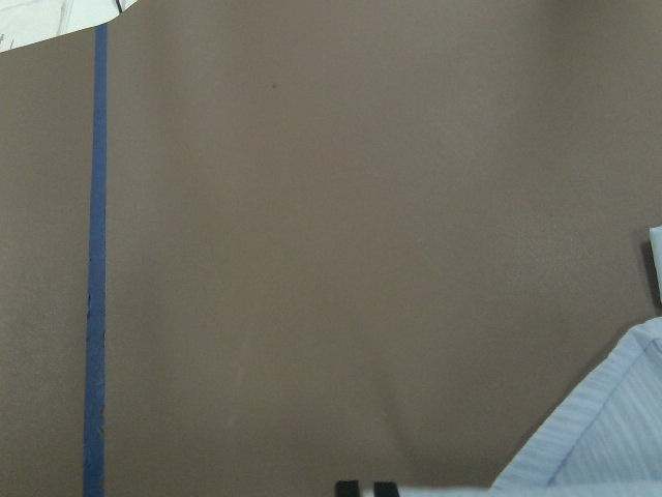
point (202, 266) further from lens than point (344, 450)
(yes/no) Yes.
From this vantage point, how far off is point (224, 381)? [cm] A rough figure will do. 23 centimetres.
With point (96, 203) as zero, what's the depth of point (257, 18)? [cm] A rough figure will do. 6 centimetres.
From this vantage point, how far off is point (460, 244)? [cm] A rough figure will do. 25 centimetres.
Camera distance of point (292, 221)? [cm] A rough figure will do. 27 centimetres.
